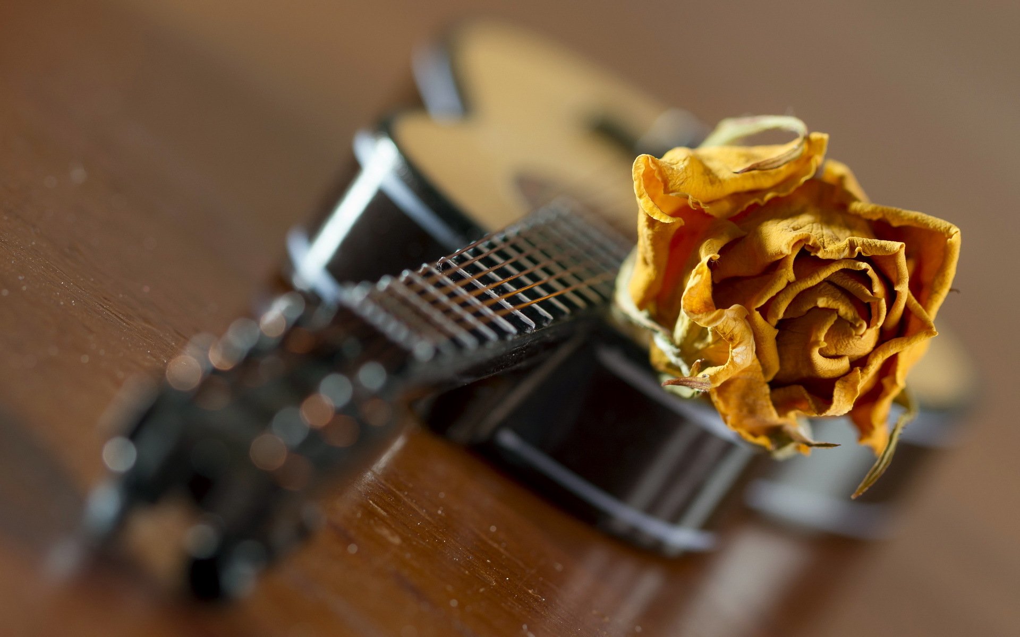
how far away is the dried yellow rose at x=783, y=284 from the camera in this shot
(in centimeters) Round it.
15 centimeters.
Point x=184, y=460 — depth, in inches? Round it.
6 inches.
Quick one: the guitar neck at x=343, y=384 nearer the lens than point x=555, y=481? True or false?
True.
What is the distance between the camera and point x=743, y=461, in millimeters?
209 millimeters.
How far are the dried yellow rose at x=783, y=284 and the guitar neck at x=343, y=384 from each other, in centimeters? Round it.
5 centimeters.
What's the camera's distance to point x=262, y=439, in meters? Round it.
0.15 meters.
